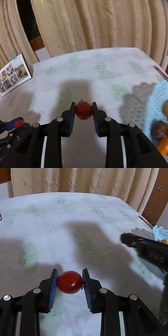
Operator: I need to know which is nearer the camera, the point at 14,284 or the point at 8,171.
Options: the point at 14,284 | the point at 8,171
Robot: the point at 14,284
Operator: How much distance separates the camera from the glossy red oval tomato at 69,282?
Options: 6.2 inches | 4.0 inches
Robot: 4.0 inches
Operator: the depth at the point at 65,284?
Options: 0.9 inches | 1.9 inches | 3.9 inches
Robot: 3.9 inches
